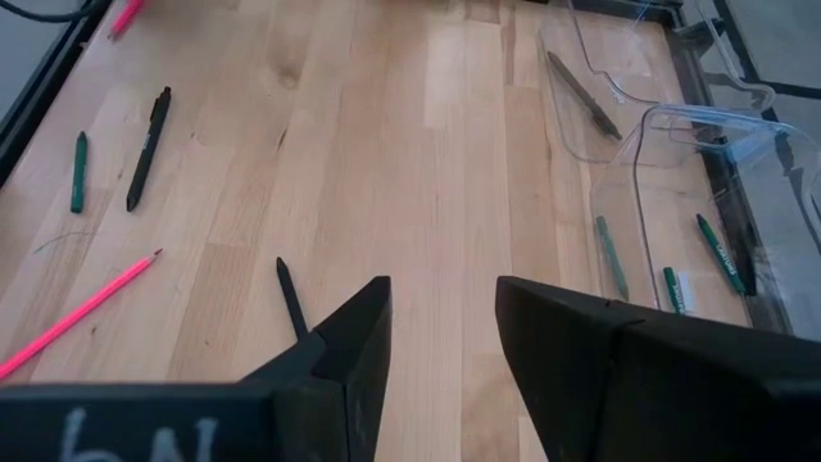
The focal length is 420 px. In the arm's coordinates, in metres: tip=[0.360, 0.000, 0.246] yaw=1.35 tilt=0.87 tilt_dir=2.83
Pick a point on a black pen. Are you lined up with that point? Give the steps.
Black pen: at (163, 100)
Spot straight below the gripper: (391, 408)
Offset right in the image: about -0.247 m
Offset up in the image: about 0.288 m
Image right, in the arm's axes = (cos(yaw), sin(yaw)) = (cos(1.35), sin(1.35)) = (0.219, 0.976)
Image up, in the arm's axes = (-sin(yaw), cos(yaw)) = (-0.976, 0.219)
Move = offset right * image right + offset up * image up = -0.247 * (0.219, 0.976) + 0.288 * (-0.976, 0.219) = (-0.335, -0.178) m
Target = tip + move = (0.360, 0.000) + (-0.335, -0.178) = (0.025, -0.178) m
Distance to move = sqrt((-0.335)^2 + (-0.178)^2) = 0.379 m
Lined up (within 0.02 m)? 0.379 >= 0.02, so no
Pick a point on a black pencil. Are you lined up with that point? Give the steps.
Black pencil: at (291, 302)
Spot straight below the gripper: (391, 408)
Offset right in the image: about -0.088 m
Offset up in the image: about 0.081 m
Image right, in the arm's axes = (cos(yaw), sin(yaw)) = (cos(1.35), sin(1.35)) = (0.219, 0.976)
Image up, in the arm's axes = (-sin(yaw), cos(yaw)) = (-0.976, 0.219)
Move = offset right * image right + offset up * image up = -0.088 * (0.219, 0.976) + 0.081 * (-0.976, 0.219) = (-0.098, -0.068) m
Target = tip + move = (0.360, 0.000) + (-0.098, -0.068) = (0.262, -0.068) m
Distance to move = sqrt((-0.098)^2 + (-0.068)^2) = 0.119 m
Lined up (within 0.02 m)? 0.119 >= 0.02, so no
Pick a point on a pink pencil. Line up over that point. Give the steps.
Pink pencil: at (35, 347)
Spot straight below the gripper: (391, 408)
Offset right in the image: about -0.275 m
Offset up in the image: about 0.037 m
Image right, in the arm's axes = (cos(yaw), sin(yaw)) = (cos(1.35), sin(1.35)) = (0.219, 0.976)
Image up, in the arm's axes = (-sin(yaw), cos(yaw)) = (-0.976, 0.219)
Move = offset right * image right + offset up * image up = -0.275 * (0.219, 0.976) + 0.037 * (-0.976, 0.219) = (-0.096, -0.260) m
Target = tip + move = (0.360, 0.000) + (-0.096, -0.260) = (0.264, -0.260) m
Distance to move = sqrt((-0.096)^2 + (-0.260)^2) = 0.277 m
Lined up before moving (within 0.02 m)? 0.277 >= 0.02, so no
